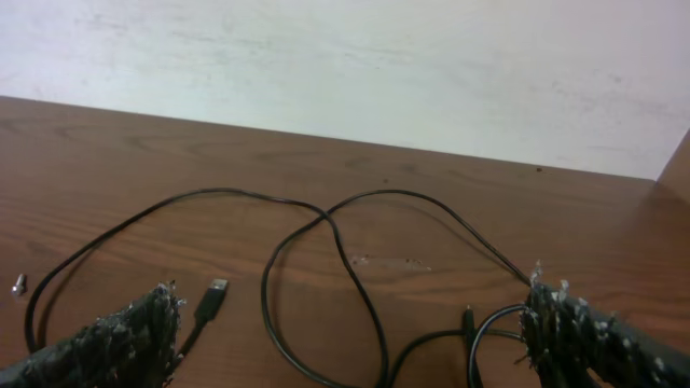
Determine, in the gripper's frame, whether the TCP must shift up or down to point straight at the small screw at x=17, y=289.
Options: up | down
down
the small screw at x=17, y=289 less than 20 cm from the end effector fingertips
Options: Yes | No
No
